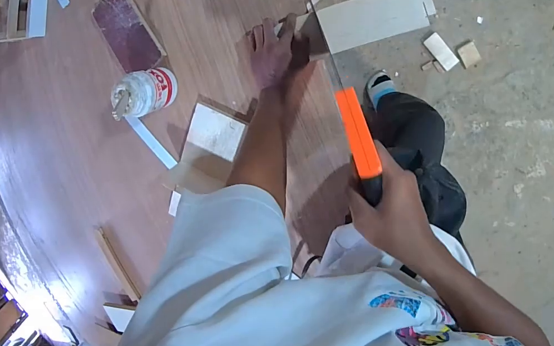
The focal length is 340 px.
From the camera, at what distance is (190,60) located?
633mm

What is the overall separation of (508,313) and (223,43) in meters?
0.622

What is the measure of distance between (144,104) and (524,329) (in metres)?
0.655

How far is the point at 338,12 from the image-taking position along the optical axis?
505 mm

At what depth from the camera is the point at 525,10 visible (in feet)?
3.310

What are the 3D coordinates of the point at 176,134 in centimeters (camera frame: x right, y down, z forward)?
(-21.0, -7.4, 68.9)

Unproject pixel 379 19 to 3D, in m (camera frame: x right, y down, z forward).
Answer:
(0.161, -0.250, 0.502)

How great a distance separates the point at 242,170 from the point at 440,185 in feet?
1.030

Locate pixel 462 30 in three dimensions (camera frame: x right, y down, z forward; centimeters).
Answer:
(71.1, -55.8, 111.2)

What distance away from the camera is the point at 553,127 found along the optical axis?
3.815 feet

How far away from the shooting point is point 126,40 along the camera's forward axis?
2.066 feet

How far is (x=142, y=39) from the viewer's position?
61.8cm

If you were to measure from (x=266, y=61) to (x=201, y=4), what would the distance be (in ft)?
0.644

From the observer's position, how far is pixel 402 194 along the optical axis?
31.2 cm

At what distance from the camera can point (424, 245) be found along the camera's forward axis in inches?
12.20

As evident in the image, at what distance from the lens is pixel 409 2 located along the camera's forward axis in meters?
0.481
